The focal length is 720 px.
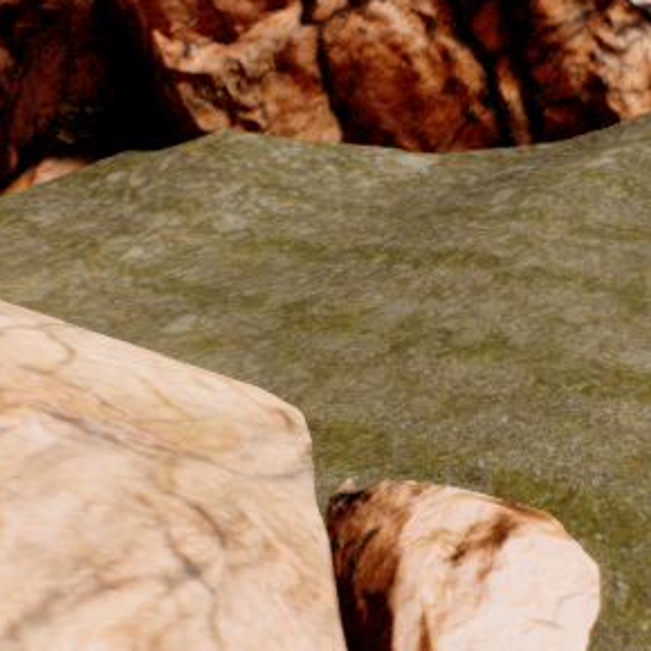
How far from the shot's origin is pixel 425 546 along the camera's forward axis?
6.70 meters

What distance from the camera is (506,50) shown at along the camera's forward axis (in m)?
26.1

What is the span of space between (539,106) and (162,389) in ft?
69.3

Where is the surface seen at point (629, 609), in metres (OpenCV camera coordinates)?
(2.70, 2.54, 5.91)

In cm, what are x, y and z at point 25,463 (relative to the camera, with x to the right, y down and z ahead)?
(-263, 128, 724)

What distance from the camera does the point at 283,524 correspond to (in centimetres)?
805

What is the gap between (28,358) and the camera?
916 centimetres

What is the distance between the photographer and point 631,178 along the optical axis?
18.7m

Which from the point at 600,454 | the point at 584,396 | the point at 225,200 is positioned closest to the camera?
the point at 600,454

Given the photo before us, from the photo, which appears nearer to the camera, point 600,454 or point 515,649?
point 515,649

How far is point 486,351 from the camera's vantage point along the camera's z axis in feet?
37.5

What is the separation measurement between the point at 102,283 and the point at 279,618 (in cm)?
1439

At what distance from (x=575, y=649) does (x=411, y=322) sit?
807 centimetres

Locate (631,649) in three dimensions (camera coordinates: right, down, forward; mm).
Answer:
(2533, 2702, 5484)

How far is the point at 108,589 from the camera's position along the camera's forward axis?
19.8ft

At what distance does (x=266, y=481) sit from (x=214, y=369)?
194 inches

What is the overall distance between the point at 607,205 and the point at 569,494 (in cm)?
1185

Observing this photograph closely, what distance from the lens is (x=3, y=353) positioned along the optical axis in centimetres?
900

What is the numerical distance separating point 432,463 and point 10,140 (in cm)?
3290

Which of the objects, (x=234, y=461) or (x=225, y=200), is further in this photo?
(x=225, y=200)

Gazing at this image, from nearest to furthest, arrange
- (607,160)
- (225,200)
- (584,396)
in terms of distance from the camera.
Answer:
(584,396), (607,160), (225,200)

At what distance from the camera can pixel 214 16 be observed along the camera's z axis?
3019cm
